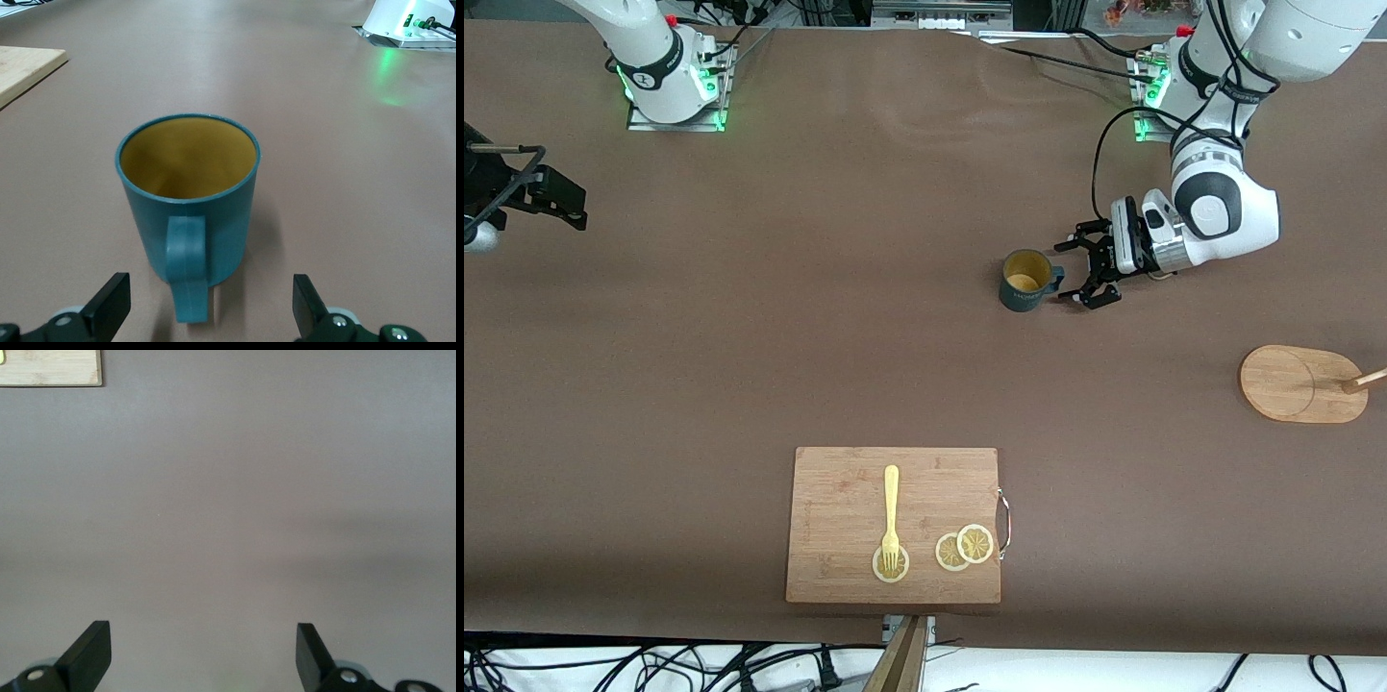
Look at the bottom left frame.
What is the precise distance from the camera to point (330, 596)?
1.972 ft

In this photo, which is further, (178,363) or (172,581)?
(172,581)

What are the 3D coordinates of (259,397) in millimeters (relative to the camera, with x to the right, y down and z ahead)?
(53, -205, 519)

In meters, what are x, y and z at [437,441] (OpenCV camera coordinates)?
(0.354, -0.135, 0.527)

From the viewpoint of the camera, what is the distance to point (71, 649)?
12.1cm

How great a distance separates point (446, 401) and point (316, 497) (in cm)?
25.9

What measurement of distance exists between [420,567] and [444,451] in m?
0.211

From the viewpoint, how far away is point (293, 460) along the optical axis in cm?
54.2

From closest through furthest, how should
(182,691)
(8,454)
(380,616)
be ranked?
1. (8,454)
2. (380,616)
3. (182,691)

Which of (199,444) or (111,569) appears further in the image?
(111,569)

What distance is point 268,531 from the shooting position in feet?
1.884

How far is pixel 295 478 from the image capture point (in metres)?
0.550

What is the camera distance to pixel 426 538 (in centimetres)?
56.8

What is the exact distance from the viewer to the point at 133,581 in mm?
607

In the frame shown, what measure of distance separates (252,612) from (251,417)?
362 millimetres

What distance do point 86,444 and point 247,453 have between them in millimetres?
281

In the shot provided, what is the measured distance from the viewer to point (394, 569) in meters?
0.584

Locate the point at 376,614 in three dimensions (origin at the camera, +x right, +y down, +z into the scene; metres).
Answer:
(0.285, 0.178, 0.607)

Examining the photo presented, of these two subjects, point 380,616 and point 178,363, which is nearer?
point 178,363

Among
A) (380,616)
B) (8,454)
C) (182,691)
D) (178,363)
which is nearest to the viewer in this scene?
(178,363)

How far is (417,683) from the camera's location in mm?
98

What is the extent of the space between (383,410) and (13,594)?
762 mm

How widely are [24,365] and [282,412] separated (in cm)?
42.8
